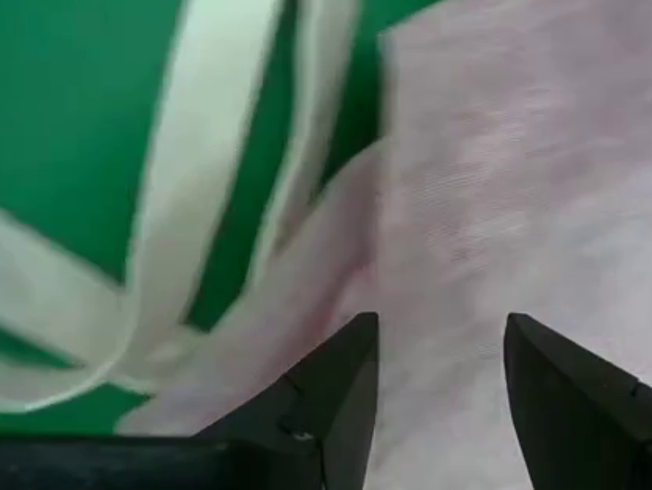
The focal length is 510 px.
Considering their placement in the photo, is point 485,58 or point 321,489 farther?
point 485,58

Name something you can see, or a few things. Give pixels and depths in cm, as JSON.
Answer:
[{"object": "white tote strap", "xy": [188, 180], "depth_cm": 15.2}]

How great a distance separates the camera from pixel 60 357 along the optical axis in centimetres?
14.9

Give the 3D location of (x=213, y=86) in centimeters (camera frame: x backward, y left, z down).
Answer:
(-15.1, 3.2, -4.6)

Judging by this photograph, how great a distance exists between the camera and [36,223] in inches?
5.85

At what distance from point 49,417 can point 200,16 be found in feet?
0.410

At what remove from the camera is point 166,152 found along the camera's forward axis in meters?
0.150

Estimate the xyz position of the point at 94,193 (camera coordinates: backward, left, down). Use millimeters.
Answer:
(-151, 65, -15)

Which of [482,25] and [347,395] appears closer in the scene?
[347,395]

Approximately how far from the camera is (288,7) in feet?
0.517

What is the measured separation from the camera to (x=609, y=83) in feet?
0.440

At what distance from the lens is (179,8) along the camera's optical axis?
0.488 feet

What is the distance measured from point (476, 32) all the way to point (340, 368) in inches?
3.99

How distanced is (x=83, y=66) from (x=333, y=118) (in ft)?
0.236

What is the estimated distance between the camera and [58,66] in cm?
14.3

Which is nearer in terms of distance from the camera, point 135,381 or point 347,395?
point 347,395

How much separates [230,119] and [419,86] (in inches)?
2.25

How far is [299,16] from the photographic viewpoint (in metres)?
0.158
